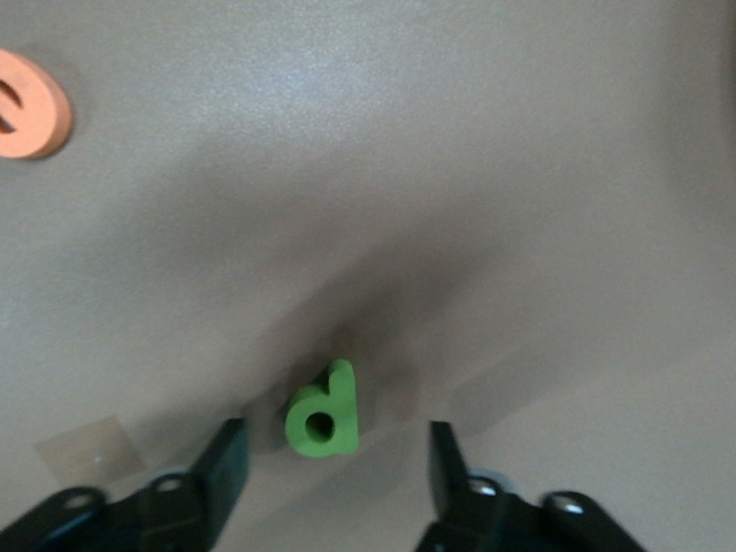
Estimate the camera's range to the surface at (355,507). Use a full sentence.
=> Relative to the camera, the surface at (355,507) sits at a depth of 16.8 cm.
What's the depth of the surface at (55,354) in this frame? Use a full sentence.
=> Seen from the camera, the surface at (55,354) lies at a depth of 14.3 cm.
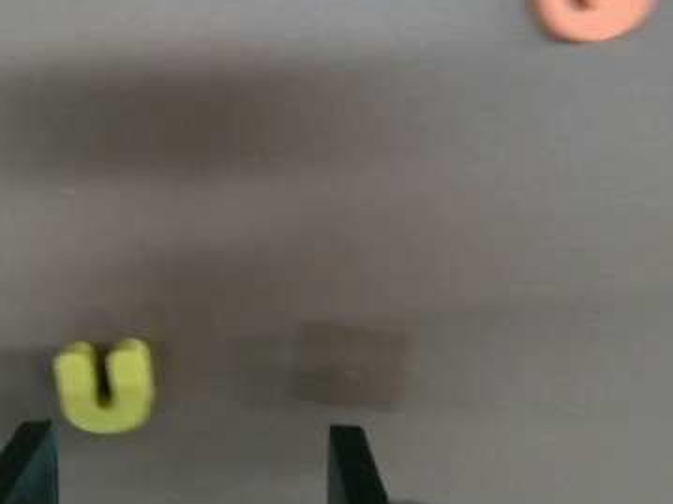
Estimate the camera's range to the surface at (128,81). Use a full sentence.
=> Relative to the camera, the surface at (128,81) sits at a depth of 17.3 cm.
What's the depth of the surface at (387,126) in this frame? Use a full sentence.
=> Seen from the camera, the surface at (387,126) lies at a depth of 18.2 cm.
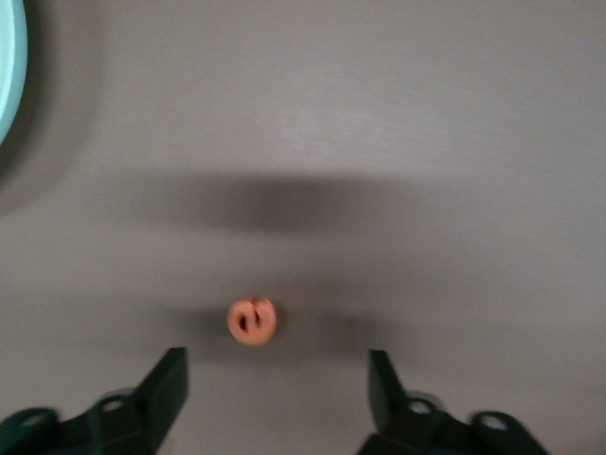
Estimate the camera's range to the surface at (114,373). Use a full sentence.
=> Relative to the camera, the surface at (114,373) sits at a depth of 22.3 cm.
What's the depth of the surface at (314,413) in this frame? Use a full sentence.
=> Seen from the camera, the surface at (314,413) lies at a depth of 22.0 cm.
